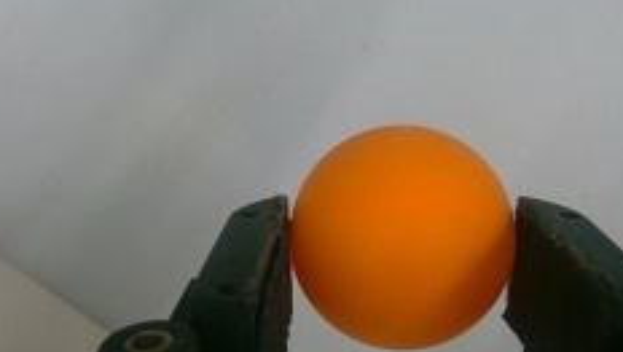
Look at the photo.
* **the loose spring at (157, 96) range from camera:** loose spring not visible
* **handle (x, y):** handle not visible
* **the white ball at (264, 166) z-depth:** white ball not visible
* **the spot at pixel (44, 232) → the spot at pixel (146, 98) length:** 3.2 in
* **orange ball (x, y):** (401, 237)
